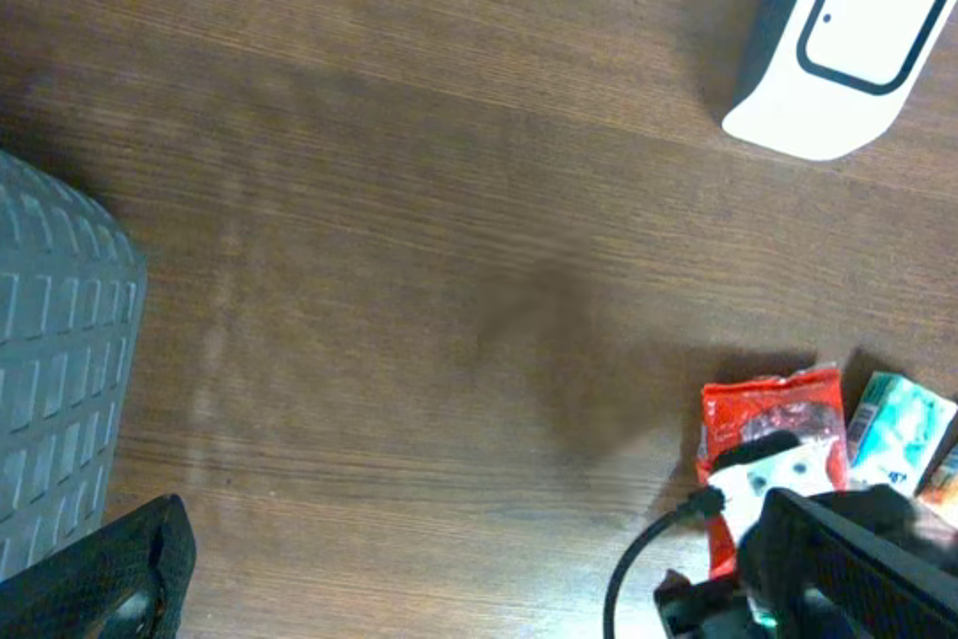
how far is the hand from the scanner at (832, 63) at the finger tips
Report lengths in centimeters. 36.8 cm.
